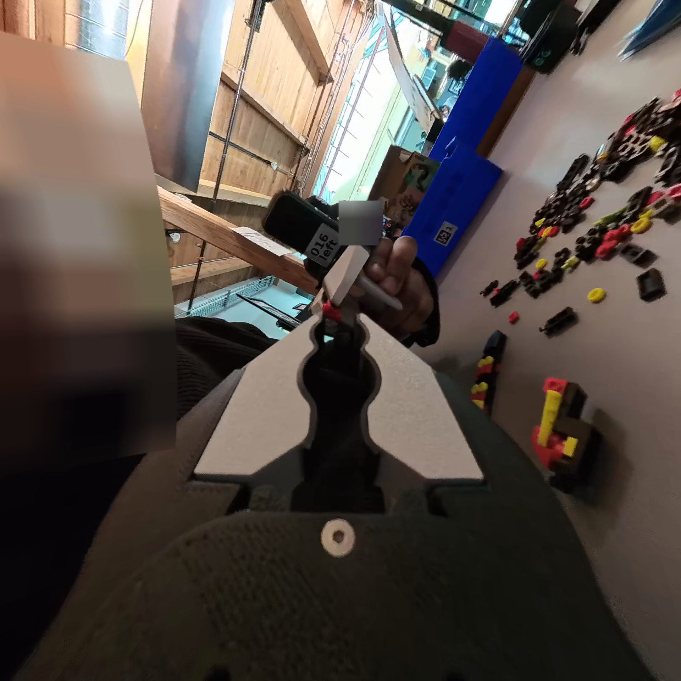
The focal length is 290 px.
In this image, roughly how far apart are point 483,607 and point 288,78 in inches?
232.72

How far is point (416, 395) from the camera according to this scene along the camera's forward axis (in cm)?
8.5

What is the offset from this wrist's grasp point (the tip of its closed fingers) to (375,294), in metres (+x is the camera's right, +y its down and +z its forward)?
(0.024, -0.018, 0.047)

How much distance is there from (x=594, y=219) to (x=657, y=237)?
0.065 meters

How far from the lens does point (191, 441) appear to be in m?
0.071

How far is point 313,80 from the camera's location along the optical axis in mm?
4939

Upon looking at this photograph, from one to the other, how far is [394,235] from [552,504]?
3.444 ft

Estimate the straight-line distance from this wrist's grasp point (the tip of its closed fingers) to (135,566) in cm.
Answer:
12.1

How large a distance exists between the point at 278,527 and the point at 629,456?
0.463 feet

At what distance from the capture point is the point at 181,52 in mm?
2018

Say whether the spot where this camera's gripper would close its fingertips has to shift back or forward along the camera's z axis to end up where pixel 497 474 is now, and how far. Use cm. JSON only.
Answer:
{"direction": "back", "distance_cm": 8.8}

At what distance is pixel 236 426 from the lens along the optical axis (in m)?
0.075

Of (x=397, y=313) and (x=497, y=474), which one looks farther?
(x=397, y=313)

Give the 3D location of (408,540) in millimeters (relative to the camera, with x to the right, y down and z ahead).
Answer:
(12, 35, 50)

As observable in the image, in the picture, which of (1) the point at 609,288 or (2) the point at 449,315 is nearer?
(1) the point at 609,288

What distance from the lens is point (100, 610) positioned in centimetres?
4.5

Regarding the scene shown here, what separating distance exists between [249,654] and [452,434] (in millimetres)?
57

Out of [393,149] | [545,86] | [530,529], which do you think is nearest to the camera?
[530,529]

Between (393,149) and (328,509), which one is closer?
(328,509)

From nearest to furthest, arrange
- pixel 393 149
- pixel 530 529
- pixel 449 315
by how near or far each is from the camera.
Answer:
pixel 530 529, pixel 449 315, pixel 393 149

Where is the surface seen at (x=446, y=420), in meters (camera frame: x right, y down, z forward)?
(0.029, 0.022, 0.077)

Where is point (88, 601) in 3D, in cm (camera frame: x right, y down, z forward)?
(-4.0, 4.2, 4.6)

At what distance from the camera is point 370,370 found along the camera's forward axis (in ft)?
0.329

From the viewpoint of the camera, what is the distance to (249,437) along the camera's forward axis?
0.072m

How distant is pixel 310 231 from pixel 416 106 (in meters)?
1.314

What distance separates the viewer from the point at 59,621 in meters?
0.044

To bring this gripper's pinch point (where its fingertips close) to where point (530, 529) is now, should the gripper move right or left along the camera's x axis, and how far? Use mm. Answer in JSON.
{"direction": "right", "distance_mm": 36}
